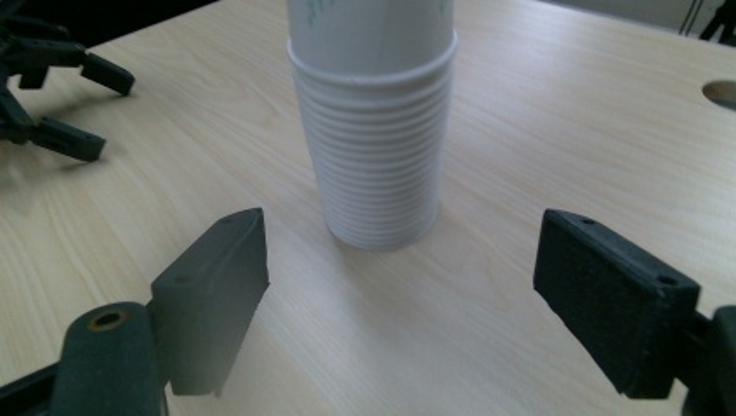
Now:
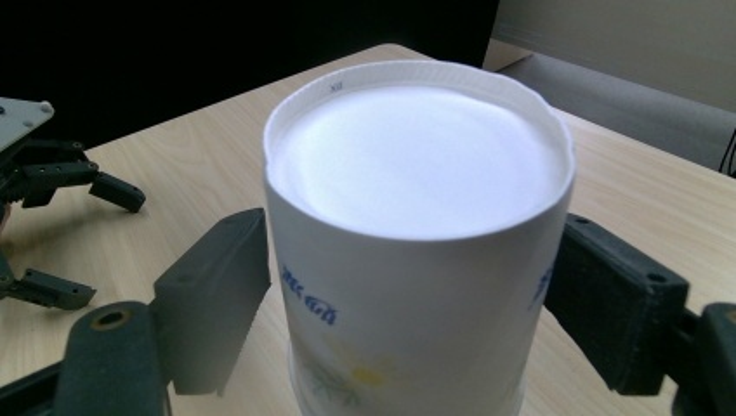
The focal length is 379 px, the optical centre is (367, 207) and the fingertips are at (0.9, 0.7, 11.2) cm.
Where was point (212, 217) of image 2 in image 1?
[201, 93]
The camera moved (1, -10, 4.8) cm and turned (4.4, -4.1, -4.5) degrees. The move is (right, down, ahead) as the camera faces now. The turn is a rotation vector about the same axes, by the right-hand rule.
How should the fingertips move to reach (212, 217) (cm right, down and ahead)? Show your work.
Match in image 1: (201, 93)
Lens distortion: small
Corrected for the turn = (201, 93) rotated by (-4.4, 4.1, 4.5) degrees = (243, 116)
Shift in y = 116 - 217 = -101 px
Pixels from centre = 116 - 207 = -91 px
Depth = (focal length × move down - pixels from centre × move ahead) / shift = (379 × (-10) - (-91) × 4.8) / (-101) = (-3790 - (-436.8)) / (-101) = -3353.2 / (-101) = 33.2 cm
Right of the camera = (x - centre x) × depth / focal length = (212 - 367) × 33.2 / 379 = -13.6 cm
Down from the camera = (y - centre y) × depth / focal length = (217 - 207) × 33.2 / 379 = 0.9 cm
From the fingertips = (right, down, depth) - fingertips = (-13.6, 0.9, 33.2) - (0.9, 0.7, 11.2) = (-14.5, 0.2, 22.0) cm
Between the fingers? no
